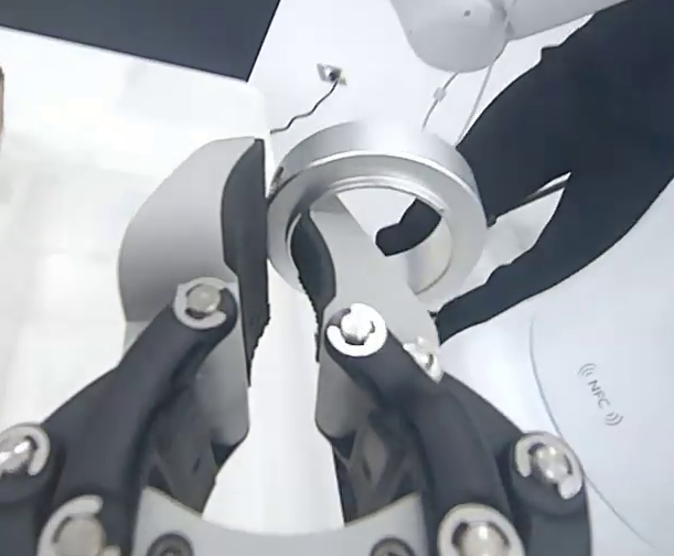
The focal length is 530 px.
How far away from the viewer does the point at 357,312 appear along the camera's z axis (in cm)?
9.3

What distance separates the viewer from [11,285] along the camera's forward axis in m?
0.375

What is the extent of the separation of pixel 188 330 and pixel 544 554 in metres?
0.056

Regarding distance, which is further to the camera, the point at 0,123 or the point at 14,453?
the point at 0,123

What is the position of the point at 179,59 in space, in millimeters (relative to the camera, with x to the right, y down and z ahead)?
(-383, -532, 1198)

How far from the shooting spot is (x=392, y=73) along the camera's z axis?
2.460 metres

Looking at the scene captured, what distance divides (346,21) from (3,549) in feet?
9.372

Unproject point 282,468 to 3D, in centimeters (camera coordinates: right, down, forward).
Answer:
(-3.9, 13.5, 39.7)

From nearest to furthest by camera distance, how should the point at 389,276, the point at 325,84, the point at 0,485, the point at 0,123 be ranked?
the point at 0,485
the point at 389,276
the point at 0,123
the point at 325,84

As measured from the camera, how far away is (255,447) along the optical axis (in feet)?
1.299

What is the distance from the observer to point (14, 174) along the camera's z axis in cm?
42.3

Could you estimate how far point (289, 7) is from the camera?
2.405 metres

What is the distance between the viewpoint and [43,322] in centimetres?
37.2

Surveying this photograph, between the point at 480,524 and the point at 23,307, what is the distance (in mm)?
391

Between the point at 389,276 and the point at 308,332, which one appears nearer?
the point at 389,276

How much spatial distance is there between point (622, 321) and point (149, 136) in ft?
1.443

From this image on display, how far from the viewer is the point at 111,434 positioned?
6.8 cm
